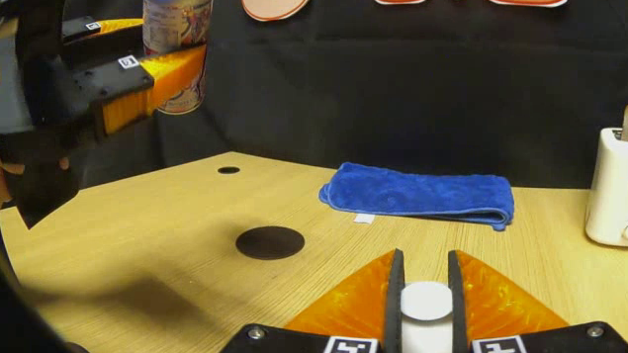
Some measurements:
The point at 253,69 or the point at 293,38, which one's closer? Answer in a sentence.
The point at 293,38 is closer to the camera.
how far apart the point at 291,72 and the point at 279,279
Answer in centimetres. Tell me briefly.
Roughly 53.1 centimetres.
How far is the point at 293,38 away from the point at 362,115? Answer in centimetres. Tell me briefly.
Best guess: 26.5 centimetres.
How far off is the point at 291,288 from whoever took this picture? Answer in centimetres. Answer in a sentence.
I'd say 35.2 centimetres.
